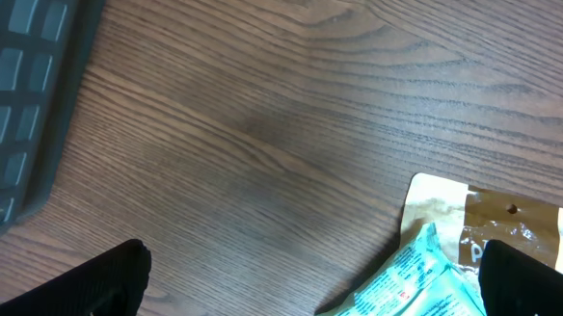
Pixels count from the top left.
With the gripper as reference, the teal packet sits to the right.
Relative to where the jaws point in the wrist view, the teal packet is 12 cm down.
